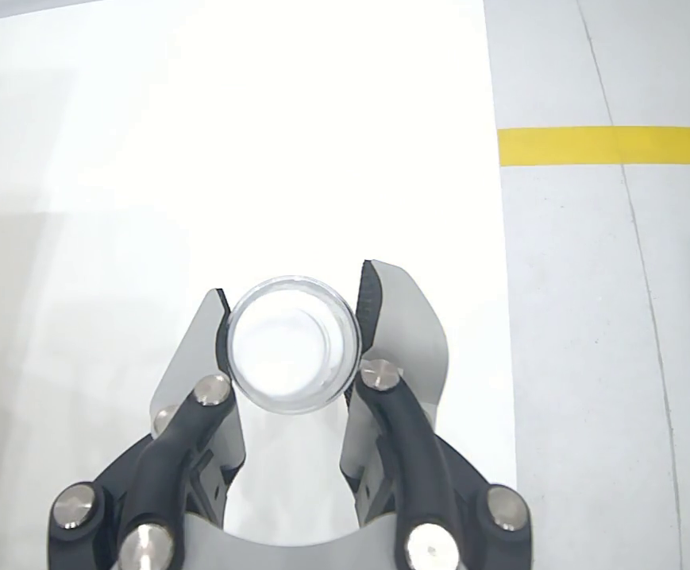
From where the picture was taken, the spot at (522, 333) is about 84.9 centimetres away.
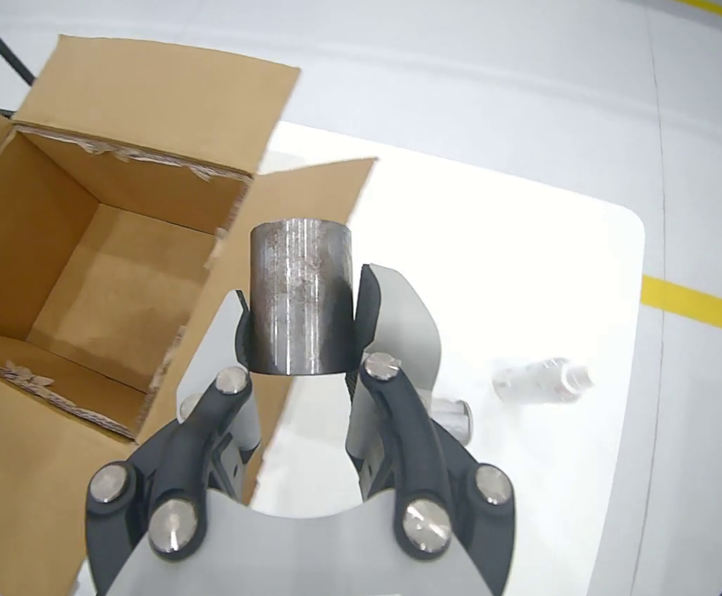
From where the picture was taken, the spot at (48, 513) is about 19.7 centimetres away.
